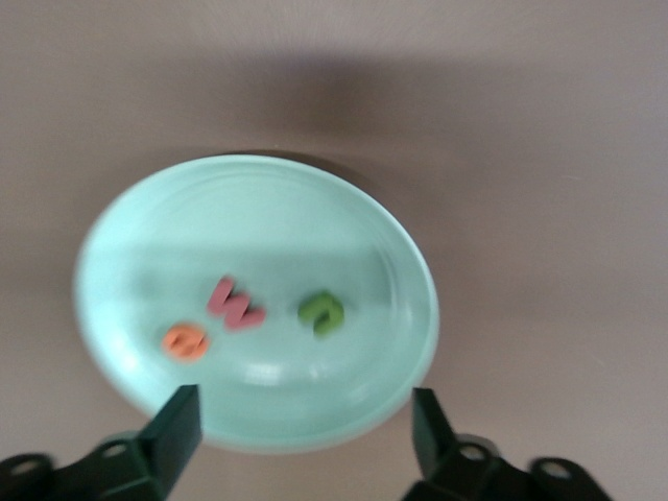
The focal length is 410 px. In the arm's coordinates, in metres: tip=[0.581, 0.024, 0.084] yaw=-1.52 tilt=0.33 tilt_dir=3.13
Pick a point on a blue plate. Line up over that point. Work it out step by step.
Blue plate: pixel (277, 224)
Spot straight below the gripper: (319, 293)
Error right in the image ≈ -0.022 m
Error up in the image ≈ 0.044 m
Image right, in the arm's axes = (cos(yaw), sin(yaw)) = (cos(-1.52), sin(-1.52)) = (0.051, -0.999)
Image up, in the arm's axes = (-sin(yaw), cos(yaw)) = (0.999, 0.051)
Move = error right * image right + error up * image up = -0.022 * (0.051, -0.999) + 0.044 * (0.999, 0.051) = (0.043, 0.024) m
New position = tip + move = (0.581, 0.024) + (0.043, 0.024) = (0.624, 0.048) m
Length of the move = sqrt(0.043^2 + 0.024^2) = 0.049 m
Lined up to begin with (within 0.02 m)? 0.049 >= 0.02, so no
